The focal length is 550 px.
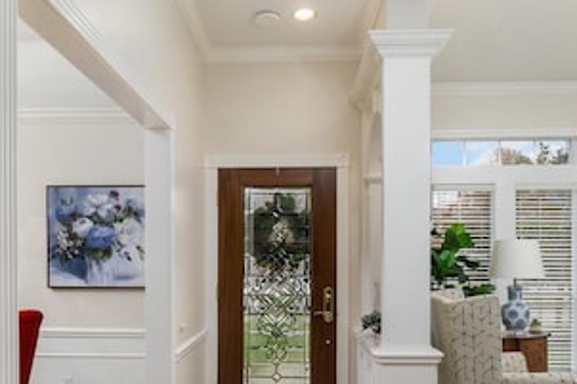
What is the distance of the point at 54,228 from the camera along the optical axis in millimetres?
4317

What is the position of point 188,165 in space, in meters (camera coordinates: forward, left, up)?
(3.65, 0.66, 0.16)

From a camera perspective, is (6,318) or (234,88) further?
(234,88)

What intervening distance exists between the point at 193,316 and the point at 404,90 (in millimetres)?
1980

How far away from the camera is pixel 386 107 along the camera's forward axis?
10.1 ft

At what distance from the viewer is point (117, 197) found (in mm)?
4344

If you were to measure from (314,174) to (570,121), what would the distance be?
7.97 ft

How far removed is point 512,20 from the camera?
381 cm

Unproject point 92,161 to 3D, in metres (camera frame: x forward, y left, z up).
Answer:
(4.40, 1.56, 0.23)

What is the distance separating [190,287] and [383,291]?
1317 mm

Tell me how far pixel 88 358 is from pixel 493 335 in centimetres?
298

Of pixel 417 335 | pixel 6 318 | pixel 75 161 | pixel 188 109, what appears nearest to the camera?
pixel 6 318

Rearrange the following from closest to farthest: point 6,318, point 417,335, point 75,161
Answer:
point 6,318 → point 417,335 → point 75,161

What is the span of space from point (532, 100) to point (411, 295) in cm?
280

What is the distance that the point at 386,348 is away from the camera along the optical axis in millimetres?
2953

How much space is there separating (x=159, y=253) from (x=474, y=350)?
1.87 meters

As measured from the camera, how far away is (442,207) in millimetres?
4879

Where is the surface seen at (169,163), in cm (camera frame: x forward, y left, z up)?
(306, 66, 15)

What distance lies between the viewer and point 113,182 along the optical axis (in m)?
4.37

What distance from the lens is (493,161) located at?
4947 mm

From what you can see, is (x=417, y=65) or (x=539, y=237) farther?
(x=539, y=237)

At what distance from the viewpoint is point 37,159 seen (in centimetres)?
440

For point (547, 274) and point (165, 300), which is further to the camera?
point (547, 274)
